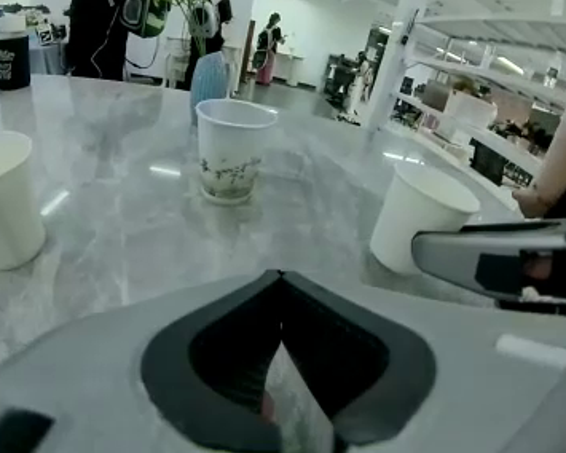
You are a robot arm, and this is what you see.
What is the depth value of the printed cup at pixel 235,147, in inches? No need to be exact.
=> Approx. 7 in.
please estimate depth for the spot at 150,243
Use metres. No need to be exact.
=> Approx. 0.18 m.
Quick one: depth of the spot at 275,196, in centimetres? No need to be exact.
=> Approx. 26 cm.
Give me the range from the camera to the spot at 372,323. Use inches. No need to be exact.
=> Approx. 3 in.
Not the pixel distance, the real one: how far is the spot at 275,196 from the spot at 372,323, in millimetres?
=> Approx. 202 mm.
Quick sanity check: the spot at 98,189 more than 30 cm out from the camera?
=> No.
